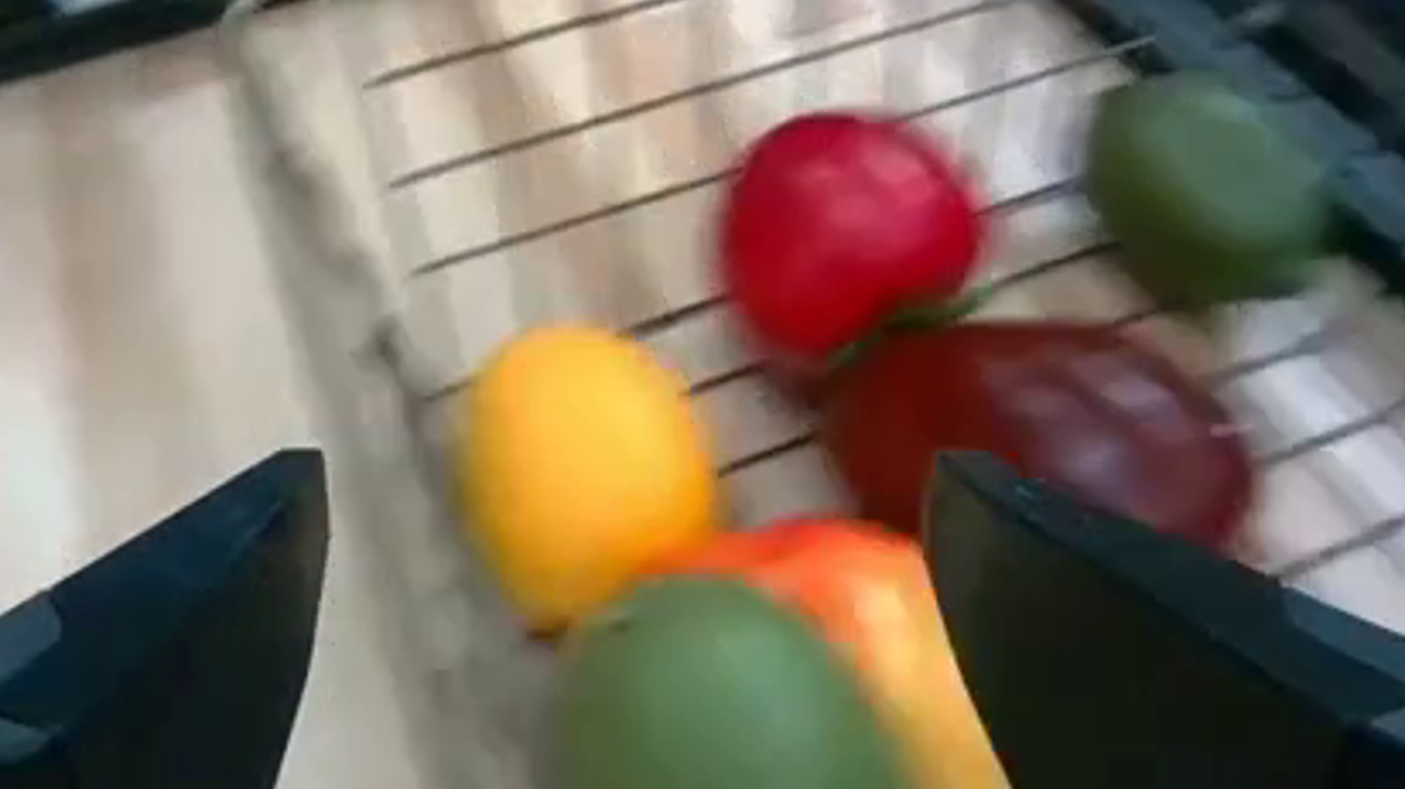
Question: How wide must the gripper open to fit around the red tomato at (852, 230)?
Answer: Close to 5.9 centimeters.

